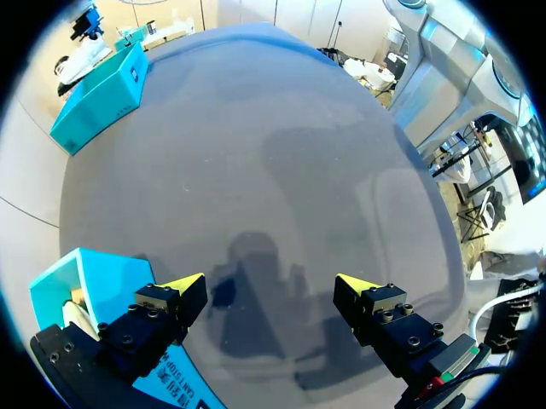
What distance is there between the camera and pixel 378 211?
0.926 ft

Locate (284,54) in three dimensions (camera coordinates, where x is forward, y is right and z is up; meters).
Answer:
(0.439, 0.043, 0.514)

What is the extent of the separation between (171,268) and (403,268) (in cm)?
39.0

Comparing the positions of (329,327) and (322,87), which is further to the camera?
(322,87)

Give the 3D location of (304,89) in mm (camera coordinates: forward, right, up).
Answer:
(371, 80, 293)

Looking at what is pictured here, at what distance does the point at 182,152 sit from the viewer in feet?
0.956

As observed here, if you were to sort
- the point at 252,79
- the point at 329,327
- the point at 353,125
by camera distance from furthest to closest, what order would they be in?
the point at 252,79 > the point at 353,125 > the point at 329,327

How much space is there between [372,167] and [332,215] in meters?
0.143

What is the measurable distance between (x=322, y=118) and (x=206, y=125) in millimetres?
242

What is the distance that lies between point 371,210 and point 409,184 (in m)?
0.141

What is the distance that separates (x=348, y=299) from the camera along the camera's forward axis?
3.34 inches

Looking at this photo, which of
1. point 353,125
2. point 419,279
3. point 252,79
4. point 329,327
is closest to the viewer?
point 329,327

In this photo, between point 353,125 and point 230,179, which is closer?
point 230,179

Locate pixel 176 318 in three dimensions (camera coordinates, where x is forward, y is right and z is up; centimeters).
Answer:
(6.3, -4.3, -5.0)

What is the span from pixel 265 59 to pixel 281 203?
0.482 m

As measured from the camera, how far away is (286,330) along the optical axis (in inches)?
8.46

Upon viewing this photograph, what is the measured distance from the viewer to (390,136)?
1.142 feet

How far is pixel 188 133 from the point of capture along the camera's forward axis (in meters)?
0.306

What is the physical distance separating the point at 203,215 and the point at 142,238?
117 mm

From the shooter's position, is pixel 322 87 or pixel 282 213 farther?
pixel 322 87

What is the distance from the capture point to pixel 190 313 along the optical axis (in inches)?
3.09

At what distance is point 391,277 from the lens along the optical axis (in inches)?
9.71

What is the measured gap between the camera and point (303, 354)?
0.202m
